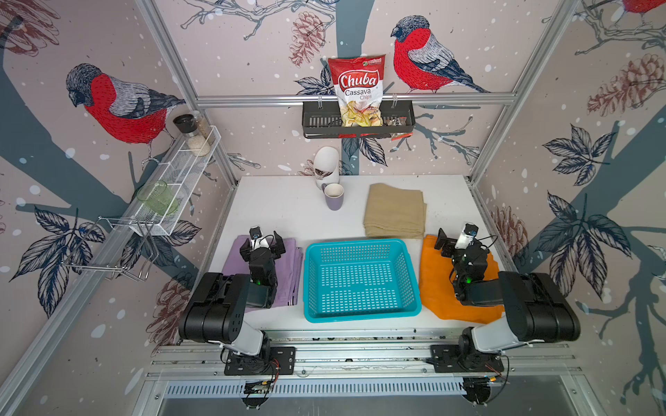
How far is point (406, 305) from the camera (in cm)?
82.2
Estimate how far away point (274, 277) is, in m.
0.761
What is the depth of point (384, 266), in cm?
94.8
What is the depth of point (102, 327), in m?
0.610
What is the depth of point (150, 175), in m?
0.749
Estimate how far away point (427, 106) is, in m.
1.026
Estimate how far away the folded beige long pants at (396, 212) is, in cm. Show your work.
Physical span ~ 25.5 cm
Edges: (365, 208), (426, 215)
Apparent span = sqrt((426 - 365)**2 + (215 - 208)**2) = 61 px
Focal length ~ 250 px
Depth = focal length * physical span / apparent span = 250 * 25.5 / 61 = 104.5 cm
